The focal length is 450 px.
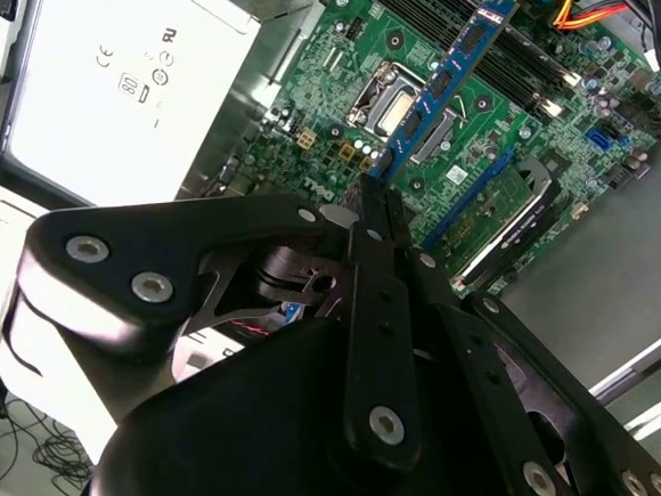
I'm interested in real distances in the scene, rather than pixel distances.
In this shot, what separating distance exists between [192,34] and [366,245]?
0.388 feet

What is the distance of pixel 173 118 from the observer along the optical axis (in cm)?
19.1

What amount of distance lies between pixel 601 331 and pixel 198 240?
0.27 meters

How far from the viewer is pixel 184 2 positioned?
0.17 m

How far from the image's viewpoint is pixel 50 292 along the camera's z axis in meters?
0.07

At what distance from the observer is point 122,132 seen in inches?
7.74

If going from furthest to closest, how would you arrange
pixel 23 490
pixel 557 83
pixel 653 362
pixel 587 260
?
pixel 23 490, pixel 587 260, pixel 557 83, pixel 653 362

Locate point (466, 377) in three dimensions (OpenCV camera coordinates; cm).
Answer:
(2.5, 2.3, 8.1)

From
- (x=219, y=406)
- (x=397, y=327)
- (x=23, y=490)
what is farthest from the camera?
(x=23, y=490)

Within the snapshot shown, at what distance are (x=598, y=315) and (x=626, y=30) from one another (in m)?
0.18

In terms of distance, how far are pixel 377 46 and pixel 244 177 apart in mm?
140

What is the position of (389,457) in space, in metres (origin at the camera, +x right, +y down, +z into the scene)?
(0.008, 0.028, 0.061)

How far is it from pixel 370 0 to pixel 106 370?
28.3 cm

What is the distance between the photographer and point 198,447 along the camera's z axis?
2.29 inches

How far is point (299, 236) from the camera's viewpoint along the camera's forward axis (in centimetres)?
10.6

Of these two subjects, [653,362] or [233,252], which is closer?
[233,252]

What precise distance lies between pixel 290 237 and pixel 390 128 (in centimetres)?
23.6

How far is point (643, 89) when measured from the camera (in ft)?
0.96

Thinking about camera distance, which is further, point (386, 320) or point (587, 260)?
point (587, 260)

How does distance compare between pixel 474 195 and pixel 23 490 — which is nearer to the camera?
pixel 474 195

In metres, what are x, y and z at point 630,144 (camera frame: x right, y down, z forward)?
(0.214, -0.074, 0.312)

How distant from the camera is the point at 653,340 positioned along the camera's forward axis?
0.747 ft

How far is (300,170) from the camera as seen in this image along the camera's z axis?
34.9 cm
